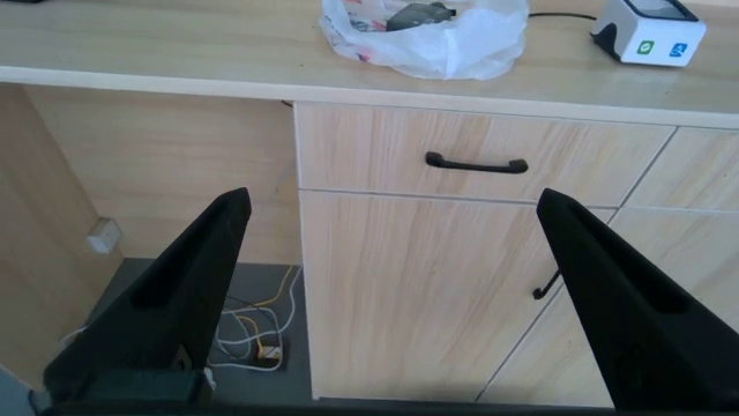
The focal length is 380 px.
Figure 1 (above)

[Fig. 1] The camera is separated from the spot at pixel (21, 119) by 91.5 cm.
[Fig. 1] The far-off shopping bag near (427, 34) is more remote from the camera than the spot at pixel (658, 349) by 30.8 cm.
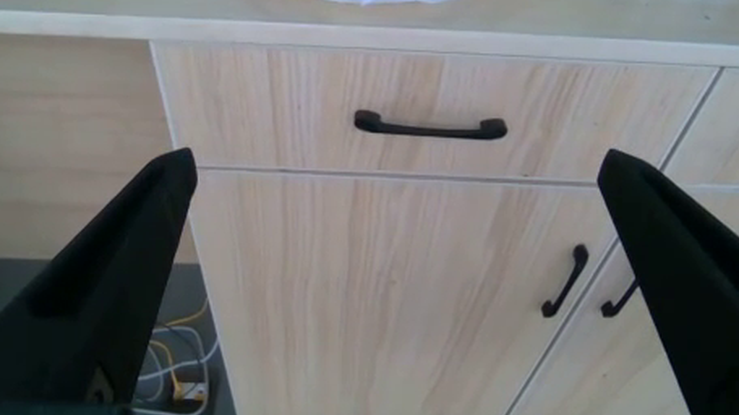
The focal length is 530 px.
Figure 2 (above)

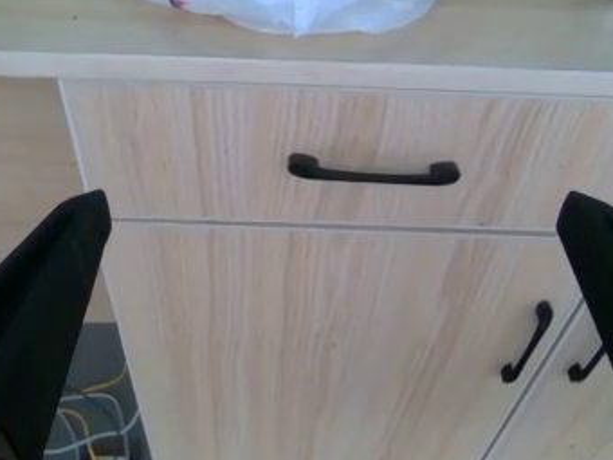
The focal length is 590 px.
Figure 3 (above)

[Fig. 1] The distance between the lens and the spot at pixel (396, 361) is 87.8 cm.
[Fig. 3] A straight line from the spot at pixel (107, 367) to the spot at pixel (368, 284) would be 89.4 cm long.
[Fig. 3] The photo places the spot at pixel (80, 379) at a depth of 124.7 cm.
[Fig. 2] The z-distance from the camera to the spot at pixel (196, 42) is 40.7 cm.
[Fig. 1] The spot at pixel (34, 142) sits 95.3 cm from the camera.
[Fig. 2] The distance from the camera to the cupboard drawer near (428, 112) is 45.7 cm.
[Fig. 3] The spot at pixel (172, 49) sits 40.3 cm from the camera.
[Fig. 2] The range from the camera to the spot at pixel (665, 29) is 42.8 cm.
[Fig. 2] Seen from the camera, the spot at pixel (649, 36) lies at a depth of 42.0 cm.
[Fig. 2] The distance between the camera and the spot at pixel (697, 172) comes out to 51.1 cm.
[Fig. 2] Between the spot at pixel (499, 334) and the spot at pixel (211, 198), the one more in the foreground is the spot at pixel (211, 198).
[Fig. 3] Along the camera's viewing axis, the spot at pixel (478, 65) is 40.8 cm out.
